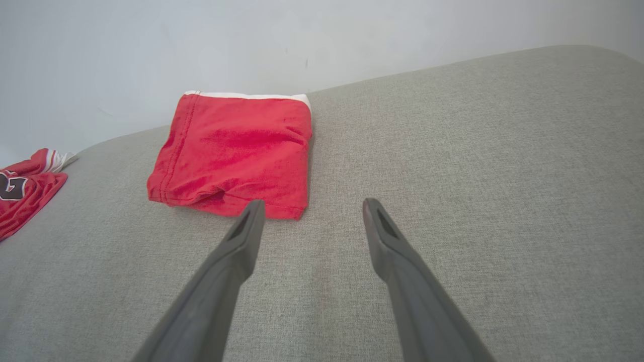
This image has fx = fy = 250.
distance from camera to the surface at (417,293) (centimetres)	6.6
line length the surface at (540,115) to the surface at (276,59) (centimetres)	47.6
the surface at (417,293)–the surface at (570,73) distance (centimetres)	37.6
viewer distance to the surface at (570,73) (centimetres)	27.1
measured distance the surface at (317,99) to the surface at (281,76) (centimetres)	22.6
